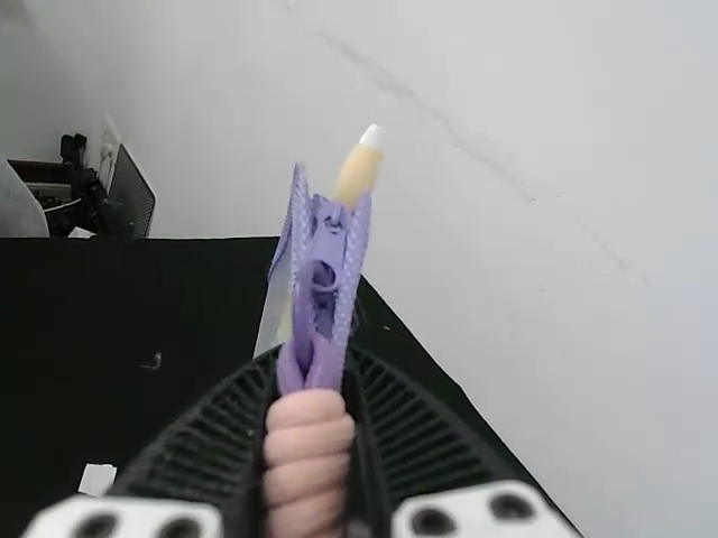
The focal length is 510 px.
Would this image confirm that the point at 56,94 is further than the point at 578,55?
Yes

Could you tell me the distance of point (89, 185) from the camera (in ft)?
5.660

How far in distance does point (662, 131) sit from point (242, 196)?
2.260ft

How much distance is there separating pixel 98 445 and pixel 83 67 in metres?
1.480

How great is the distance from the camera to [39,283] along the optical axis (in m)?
0.448

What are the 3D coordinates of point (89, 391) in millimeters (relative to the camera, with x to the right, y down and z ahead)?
(-200, 98, 385)

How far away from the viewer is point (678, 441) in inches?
20.47

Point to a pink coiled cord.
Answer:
(304, 448)

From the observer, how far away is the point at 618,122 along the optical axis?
51.9 cm

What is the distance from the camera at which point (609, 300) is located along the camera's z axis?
54.7 cm

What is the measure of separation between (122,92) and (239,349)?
112.8 cm

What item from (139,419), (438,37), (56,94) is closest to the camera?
(139,419)

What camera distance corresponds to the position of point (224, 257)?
0.579 meters

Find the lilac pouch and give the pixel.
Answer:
(320, 270)

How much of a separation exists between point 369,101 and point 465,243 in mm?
251

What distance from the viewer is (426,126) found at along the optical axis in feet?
2.199

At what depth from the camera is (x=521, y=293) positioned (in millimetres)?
615

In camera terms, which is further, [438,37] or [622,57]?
[438,37]

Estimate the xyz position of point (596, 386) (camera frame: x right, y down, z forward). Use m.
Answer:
(0.273, 0.140, 0.572)
